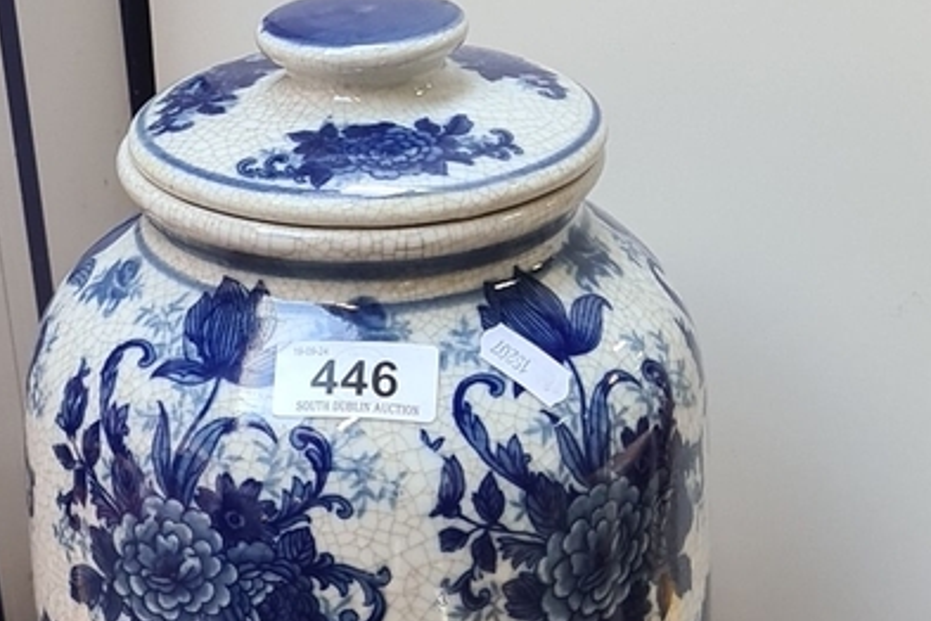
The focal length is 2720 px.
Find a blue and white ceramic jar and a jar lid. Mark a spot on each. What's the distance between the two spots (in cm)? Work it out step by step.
Blue and white ceramic jar: pixel (370, 560), depth ≈ 74.3 cm
Jar lid: pixel (361, 122), depth ≈ 76.7 cm
Difference in the image plane ≈ 12.3 cm
Depth difference = 76.7 − 74.3 = 2.4 cm
Total distance = √(difference in the image plane² + depth difference²) = √(12.3² + 2.4²) = 12.5 cm
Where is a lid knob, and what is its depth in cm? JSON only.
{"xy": [363, 36], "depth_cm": 76.3}
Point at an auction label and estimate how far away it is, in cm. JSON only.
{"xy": [356, 380], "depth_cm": 74.2}
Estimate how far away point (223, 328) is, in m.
0.76
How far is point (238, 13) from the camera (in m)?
1.00
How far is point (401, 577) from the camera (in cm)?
74.4
